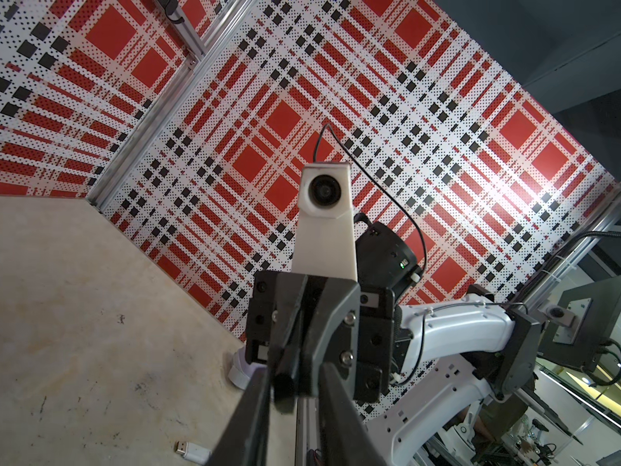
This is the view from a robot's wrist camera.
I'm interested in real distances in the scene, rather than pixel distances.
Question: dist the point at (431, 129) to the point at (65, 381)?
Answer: ~85.0 centimetres

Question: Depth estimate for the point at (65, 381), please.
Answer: ~30.3 centimetres

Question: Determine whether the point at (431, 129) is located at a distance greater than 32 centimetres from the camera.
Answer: yes

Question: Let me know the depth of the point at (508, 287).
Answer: ~74.1 centimetres

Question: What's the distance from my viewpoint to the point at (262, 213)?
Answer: ~71.3 centimetres

